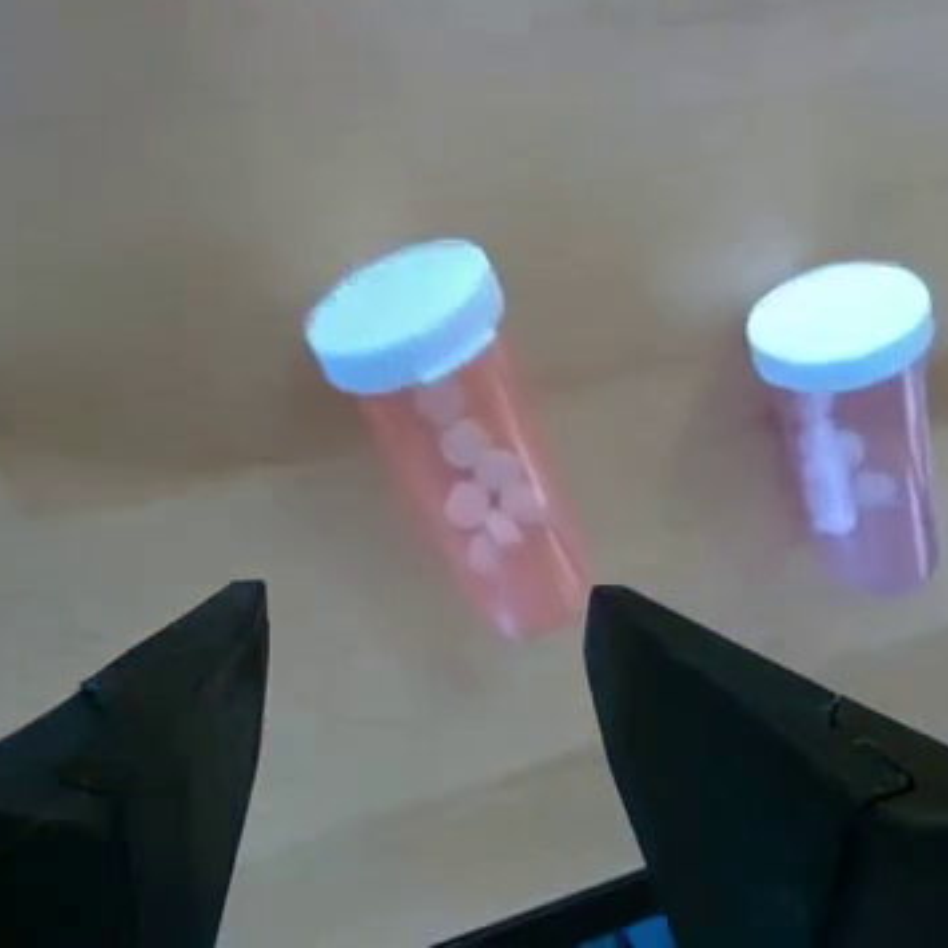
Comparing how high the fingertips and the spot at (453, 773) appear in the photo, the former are higher.
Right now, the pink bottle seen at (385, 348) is 2.0 in from the gripper tips.
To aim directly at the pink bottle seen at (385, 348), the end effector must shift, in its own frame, up.
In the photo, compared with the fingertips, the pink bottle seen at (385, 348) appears higher.
